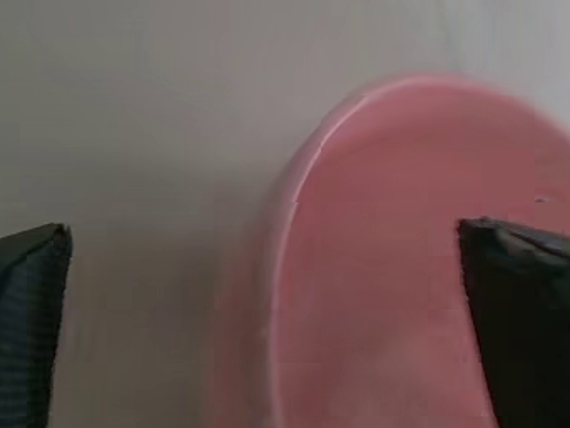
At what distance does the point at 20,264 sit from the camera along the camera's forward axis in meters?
0.077

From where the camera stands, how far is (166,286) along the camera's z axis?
0.130 metres

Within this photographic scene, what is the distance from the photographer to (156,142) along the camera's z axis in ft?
0.516

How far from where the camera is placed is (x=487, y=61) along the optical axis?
27.5cm

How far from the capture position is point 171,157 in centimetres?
15.7

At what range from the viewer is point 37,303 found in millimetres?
83

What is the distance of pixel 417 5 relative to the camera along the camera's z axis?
0.842 ft

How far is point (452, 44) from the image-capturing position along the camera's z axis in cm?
26.3

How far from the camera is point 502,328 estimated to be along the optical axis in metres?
0.091
